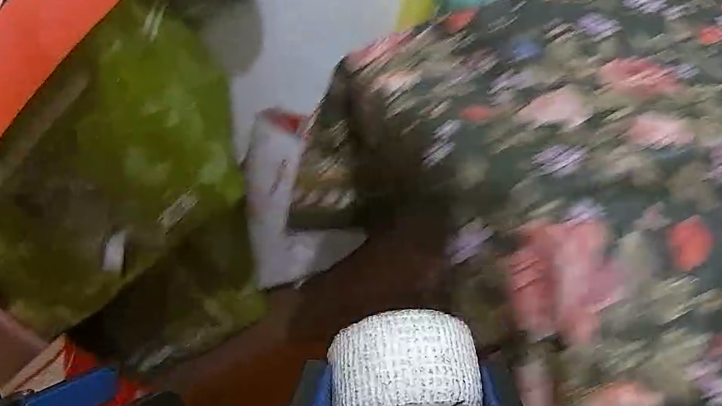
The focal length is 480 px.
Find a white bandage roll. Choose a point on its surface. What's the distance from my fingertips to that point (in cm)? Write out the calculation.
Where the fingertips would meet: pixel (401, 391), depth ≈ 12.9 cm
White bandage roll: pixel (406, 385), depth ≈ 10.3 cm
Forward = object depth − fingertip depth = 10.3 − 12.9 = -2.6 cm
Right of the fingertips ≈ 0.1 cm
Down from the fingertips ≈ -0.9 cm
Total distance = √(forward² + right² + down²) = √((-2.6)² + 0.1² + (-0.9)²) = 2.8 cm
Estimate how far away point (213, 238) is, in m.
0.791
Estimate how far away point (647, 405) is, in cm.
19.0
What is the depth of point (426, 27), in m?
0.389
